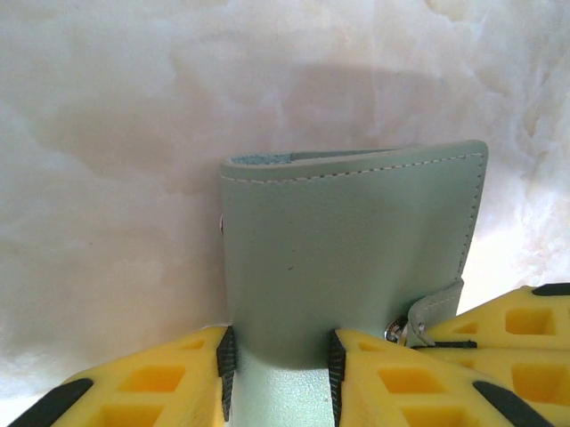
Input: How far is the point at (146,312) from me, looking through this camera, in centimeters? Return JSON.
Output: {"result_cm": 8.9}
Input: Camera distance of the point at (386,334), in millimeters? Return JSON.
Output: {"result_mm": 96}
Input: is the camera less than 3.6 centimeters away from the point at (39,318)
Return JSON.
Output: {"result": false}
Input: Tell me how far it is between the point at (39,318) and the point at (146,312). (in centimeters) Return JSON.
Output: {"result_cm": 2.3}
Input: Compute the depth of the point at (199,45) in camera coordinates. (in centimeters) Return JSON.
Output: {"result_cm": 7.5}
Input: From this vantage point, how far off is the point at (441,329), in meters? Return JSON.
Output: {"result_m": 0.096}
